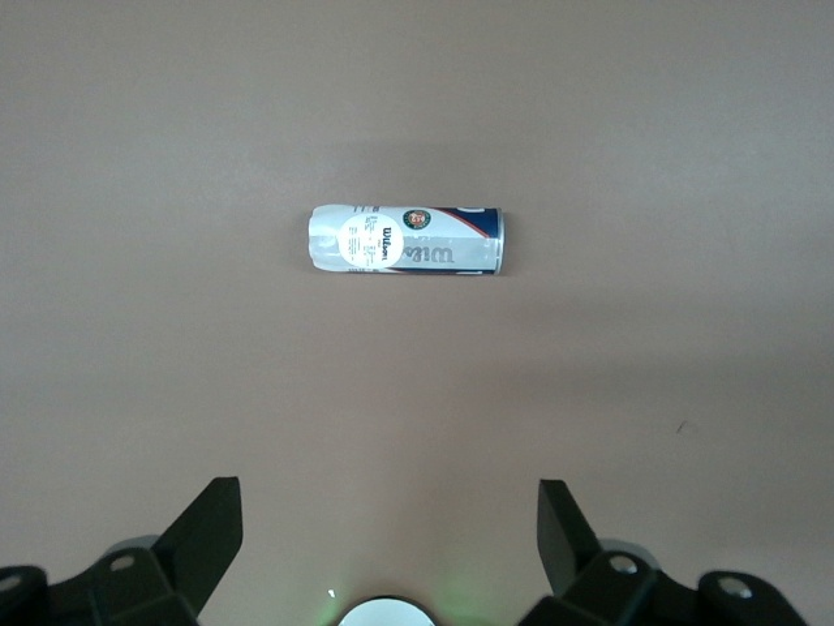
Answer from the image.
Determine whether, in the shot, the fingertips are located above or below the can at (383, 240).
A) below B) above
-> A
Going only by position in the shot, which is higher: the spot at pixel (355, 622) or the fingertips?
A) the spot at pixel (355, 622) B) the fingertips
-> B
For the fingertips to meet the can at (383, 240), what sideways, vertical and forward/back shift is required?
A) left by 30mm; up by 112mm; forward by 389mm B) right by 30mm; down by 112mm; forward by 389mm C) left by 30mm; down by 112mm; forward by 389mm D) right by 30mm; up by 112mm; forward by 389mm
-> A
